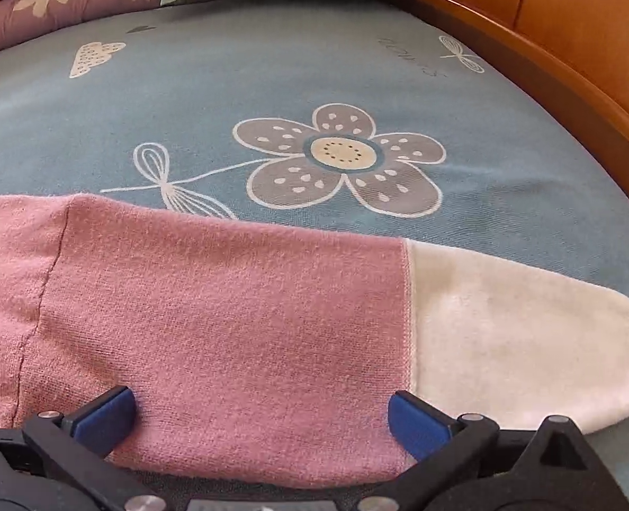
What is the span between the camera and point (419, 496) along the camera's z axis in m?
0.06

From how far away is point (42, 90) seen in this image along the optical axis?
345 mm

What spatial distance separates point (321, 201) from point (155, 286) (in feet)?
0.38

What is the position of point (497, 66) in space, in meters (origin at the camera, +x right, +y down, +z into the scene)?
(0.269, -0.276, 0.479)

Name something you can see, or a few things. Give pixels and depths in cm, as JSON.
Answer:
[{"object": "blue flower-print sheet", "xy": [277, 75], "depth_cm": 36.6}]

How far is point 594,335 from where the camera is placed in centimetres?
18.4

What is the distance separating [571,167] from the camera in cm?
32.2

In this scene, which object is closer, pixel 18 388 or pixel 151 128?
pixel 18 388

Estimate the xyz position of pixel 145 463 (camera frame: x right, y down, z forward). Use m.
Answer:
(-0.061, 0.076, 0.121)

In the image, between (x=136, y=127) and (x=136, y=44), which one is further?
(x=136, y=44)

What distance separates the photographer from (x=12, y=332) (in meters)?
0.14

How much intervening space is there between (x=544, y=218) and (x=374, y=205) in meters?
0.13

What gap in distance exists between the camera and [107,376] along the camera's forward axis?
141mm

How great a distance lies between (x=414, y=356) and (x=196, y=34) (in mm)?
477

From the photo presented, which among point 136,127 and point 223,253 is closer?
point 223,253

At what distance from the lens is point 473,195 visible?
263 mm

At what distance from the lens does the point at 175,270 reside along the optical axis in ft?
0.61

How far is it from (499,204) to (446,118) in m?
0.12
